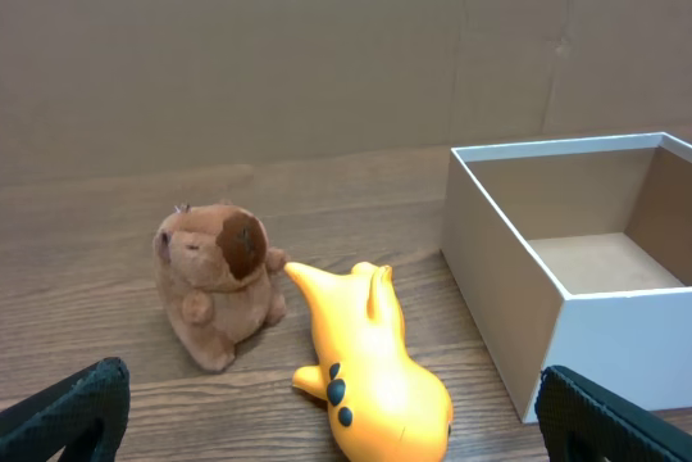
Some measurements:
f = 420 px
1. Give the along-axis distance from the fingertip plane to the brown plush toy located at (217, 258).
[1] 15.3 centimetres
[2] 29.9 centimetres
1
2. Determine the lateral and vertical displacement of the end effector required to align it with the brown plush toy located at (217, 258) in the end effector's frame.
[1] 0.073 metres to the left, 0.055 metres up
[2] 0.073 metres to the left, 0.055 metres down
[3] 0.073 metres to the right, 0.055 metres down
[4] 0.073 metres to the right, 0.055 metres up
2
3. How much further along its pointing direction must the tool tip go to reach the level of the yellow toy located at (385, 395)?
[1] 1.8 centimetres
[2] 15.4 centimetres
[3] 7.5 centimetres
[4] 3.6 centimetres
3
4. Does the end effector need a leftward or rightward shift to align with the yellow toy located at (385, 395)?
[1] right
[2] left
1
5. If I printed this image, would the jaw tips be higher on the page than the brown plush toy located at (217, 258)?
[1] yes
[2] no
2
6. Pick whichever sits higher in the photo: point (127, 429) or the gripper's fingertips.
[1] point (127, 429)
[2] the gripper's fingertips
2
